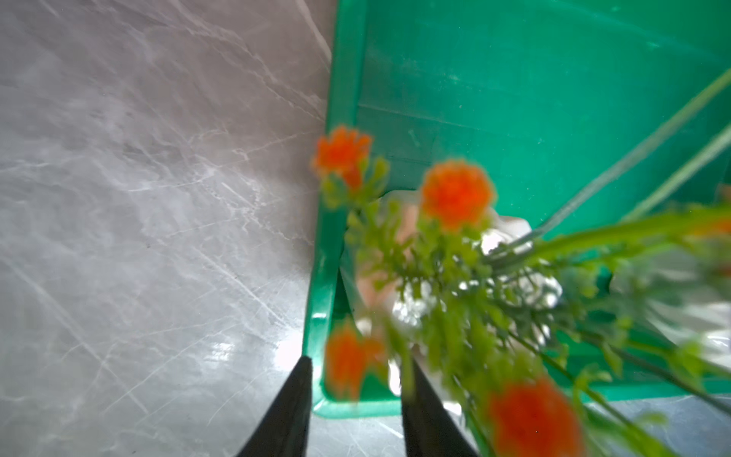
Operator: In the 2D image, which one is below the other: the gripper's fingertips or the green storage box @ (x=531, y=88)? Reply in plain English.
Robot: The gripper's fingertips appear below the green storage box @ (x=531, y=88) in the 2D image.
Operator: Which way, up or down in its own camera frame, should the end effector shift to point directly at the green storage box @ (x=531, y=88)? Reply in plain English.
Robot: For the fingers to point right at the green storage box @ (x=531, y=88), the wrist-cam view says move up.
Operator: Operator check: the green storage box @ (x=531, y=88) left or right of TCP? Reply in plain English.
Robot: Compared with the jaws, the green storage box @ (x=531, y=88) is off to the right.
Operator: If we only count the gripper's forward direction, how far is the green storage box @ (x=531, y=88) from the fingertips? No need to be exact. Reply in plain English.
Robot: The forward offset of the green storage box @ (x=531, y=88) from the gripper's fingertips along the tool axis is 0.14 m.
